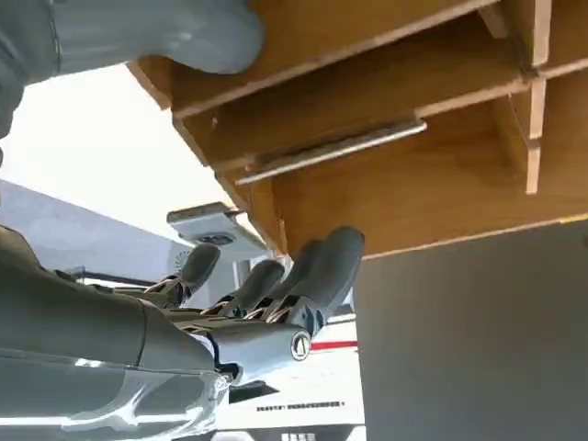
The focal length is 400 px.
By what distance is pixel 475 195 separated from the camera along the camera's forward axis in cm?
15.9

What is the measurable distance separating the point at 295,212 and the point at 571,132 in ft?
0.365

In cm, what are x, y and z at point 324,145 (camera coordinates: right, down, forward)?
(1.0, -2.4, 13.1)

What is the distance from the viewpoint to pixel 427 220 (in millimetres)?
162

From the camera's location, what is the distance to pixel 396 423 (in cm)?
25.0

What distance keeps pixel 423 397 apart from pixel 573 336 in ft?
0.302

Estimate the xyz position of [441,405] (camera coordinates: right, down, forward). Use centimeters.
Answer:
(8.9, 11.2, 24.4)

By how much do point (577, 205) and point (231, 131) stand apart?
0.411 ft

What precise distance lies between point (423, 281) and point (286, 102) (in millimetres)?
192

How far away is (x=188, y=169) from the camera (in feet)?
1.234

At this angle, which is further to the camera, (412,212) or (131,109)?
(131,109)

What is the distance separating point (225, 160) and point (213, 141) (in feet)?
0.035

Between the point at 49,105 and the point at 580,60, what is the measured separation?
294 millimetres

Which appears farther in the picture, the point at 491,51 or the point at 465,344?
the point at 465,344

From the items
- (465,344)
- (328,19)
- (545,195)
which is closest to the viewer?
(328,19)

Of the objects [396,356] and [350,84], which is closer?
[350,84]

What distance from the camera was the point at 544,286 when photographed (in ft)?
0.831

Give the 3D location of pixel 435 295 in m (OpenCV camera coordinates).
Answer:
(0.097, 0.051, 0.278)

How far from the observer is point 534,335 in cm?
24.3

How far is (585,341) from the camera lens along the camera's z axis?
0.758ft

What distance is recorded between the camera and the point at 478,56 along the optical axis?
0.124 m

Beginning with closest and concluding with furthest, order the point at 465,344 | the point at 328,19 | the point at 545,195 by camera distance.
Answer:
1. the point at 328,19
2. the point at 545,195
3. the point at 465,344

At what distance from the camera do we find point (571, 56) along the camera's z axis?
111 mm
